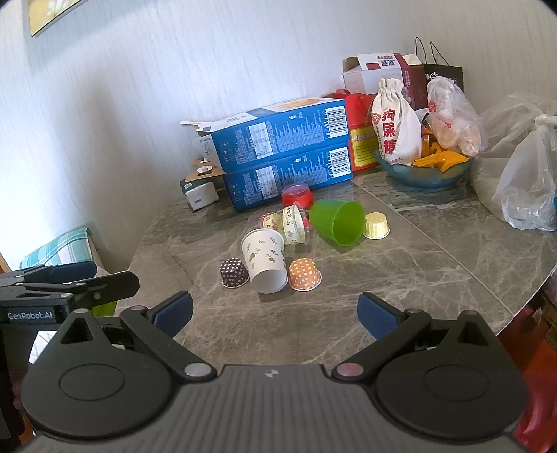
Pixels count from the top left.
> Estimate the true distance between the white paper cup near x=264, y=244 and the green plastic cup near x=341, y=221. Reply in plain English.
Roughly 133 millimetres in a straight line.
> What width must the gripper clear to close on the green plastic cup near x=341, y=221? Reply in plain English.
Just about 67 millimetres.
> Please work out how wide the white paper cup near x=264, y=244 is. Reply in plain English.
Somewhere near 56 millimetres.
